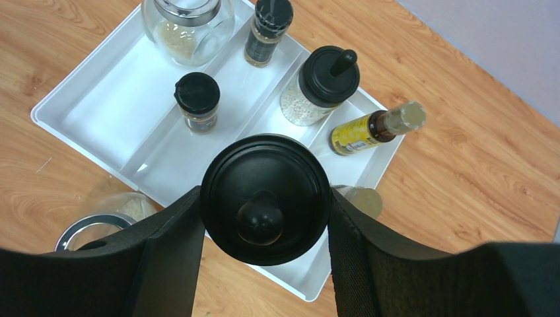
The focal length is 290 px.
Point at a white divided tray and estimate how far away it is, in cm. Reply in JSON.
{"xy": [109, 110], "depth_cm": 34.4}
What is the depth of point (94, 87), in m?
0.343
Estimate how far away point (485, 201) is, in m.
0.462
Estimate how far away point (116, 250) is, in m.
0.068
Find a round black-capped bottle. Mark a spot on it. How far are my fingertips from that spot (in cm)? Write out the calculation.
Where the fingertips would meet: at (266, 194), depth ≈ 14.9 cm
Round black-capped bottle: at (273, 18), depth ≈ 29.3 cm
Forward = object depth - fingertip depth = 29.3 - 14.9 = 14.4 cm
Right of the fingertips ≈ 0.1 cm
Down from the fingertips ≈ -16.3 cm
Distance = sqrt(forward^2 + right^2 + down^2) = sqrt(14.4^2 + 0.1^2 + (-16.3)^2) = 21.7 cm
